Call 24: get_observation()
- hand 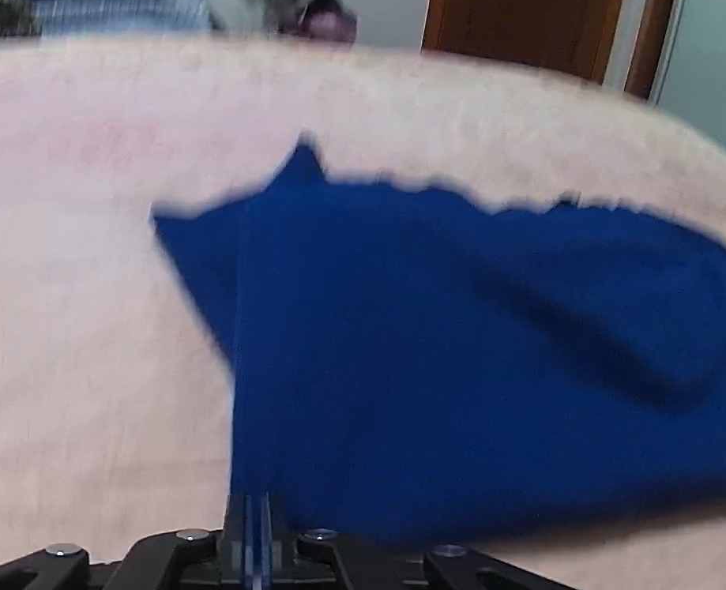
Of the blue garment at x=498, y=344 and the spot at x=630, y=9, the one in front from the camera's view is the blue garment at x=498, y=344.
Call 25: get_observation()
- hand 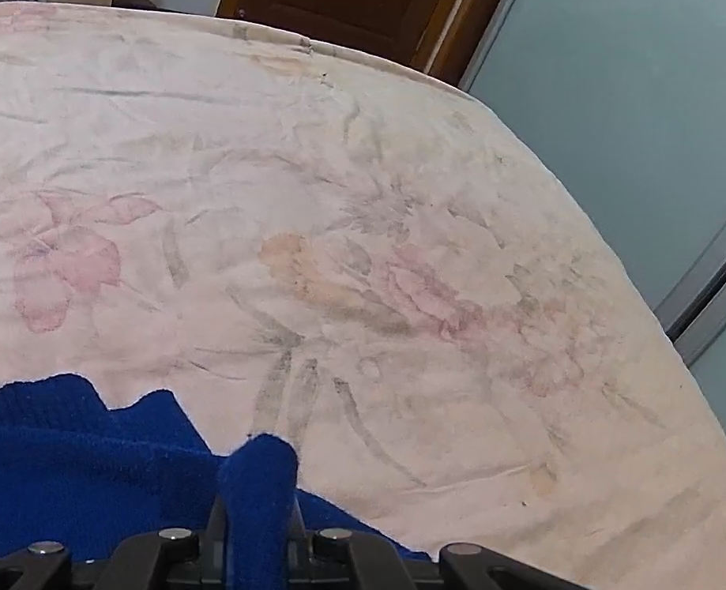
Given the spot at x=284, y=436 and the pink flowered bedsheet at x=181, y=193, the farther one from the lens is the pink flowered bedsheet at x=181, y=193.
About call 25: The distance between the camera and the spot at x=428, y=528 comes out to 8.6 inches.
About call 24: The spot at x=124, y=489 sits 7.3 inches from the camera.
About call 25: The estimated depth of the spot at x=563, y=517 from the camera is 9.8 inches.
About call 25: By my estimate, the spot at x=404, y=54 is 93.4 inches from the camera.
